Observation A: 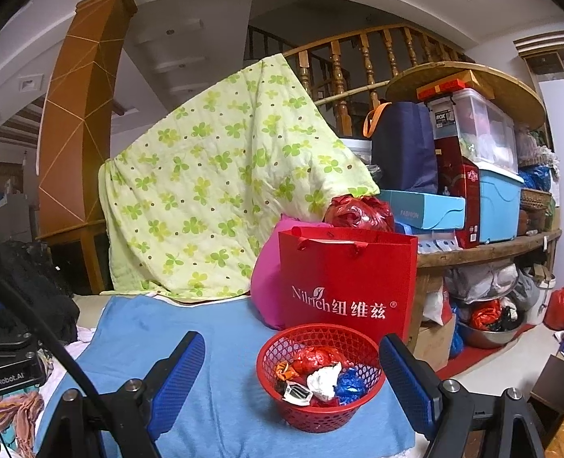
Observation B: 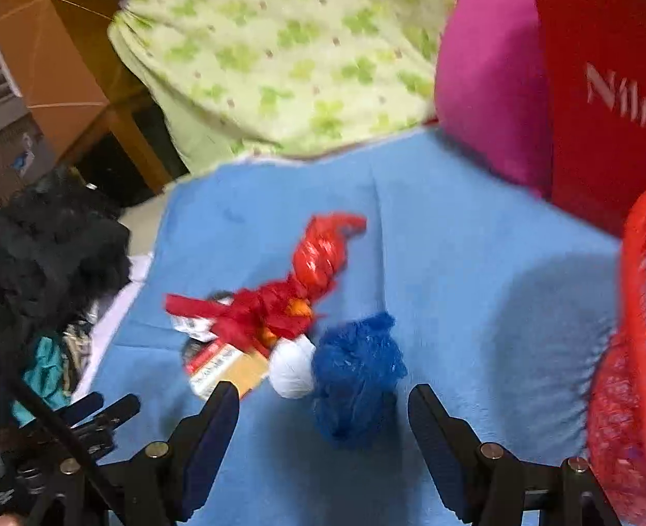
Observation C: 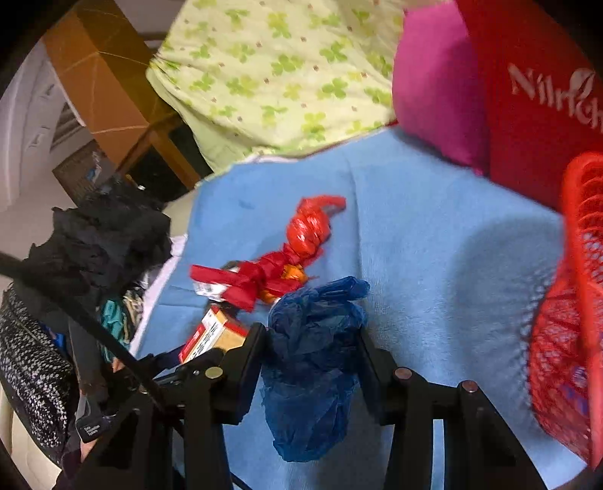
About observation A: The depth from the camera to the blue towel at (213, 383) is 19.4 inches.
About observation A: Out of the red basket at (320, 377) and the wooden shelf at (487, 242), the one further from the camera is the wooden shelf.
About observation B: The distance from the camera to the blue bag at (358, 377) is 7.7 inches.
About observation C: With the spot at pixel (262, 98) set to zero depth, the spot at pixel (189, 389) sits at -28.3 inches.
